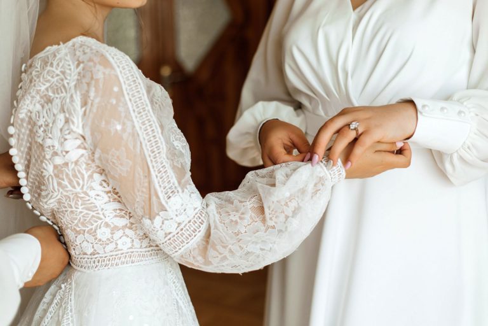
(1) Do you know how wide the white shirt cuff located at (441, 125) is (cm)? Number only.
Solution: 8.3
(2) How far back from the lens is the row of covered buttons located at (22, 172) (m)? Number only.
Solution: 1.304
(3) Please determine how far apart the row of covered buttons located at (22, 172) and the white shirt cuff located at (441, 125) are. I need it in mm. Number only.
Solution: 664
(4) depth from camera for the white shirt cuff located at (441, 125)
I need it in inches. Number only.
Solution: 55.3
